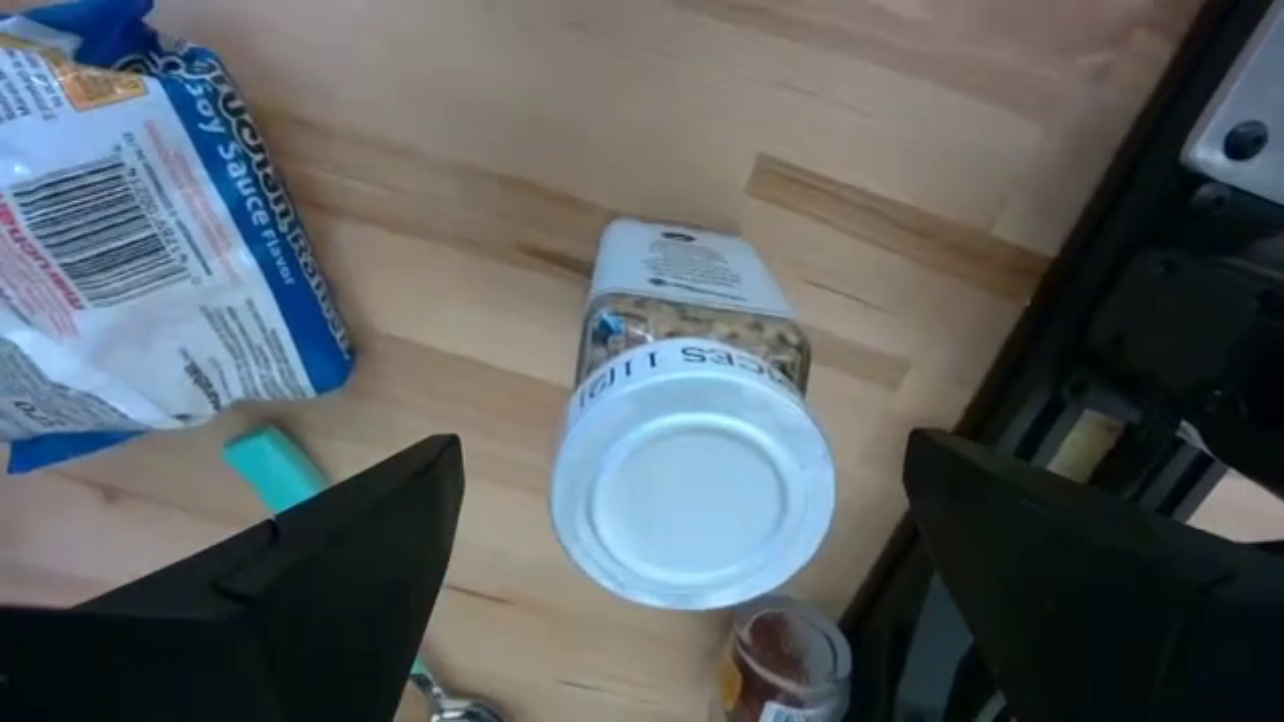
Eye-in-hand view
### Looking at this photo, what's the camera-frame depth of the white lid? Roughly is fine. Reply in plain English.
The distance from the camera to the white lid is 10 centimetres.

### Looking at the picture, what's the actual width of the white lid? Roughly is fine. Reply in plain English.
Measured across, the white lid comes to 4 centimetres.

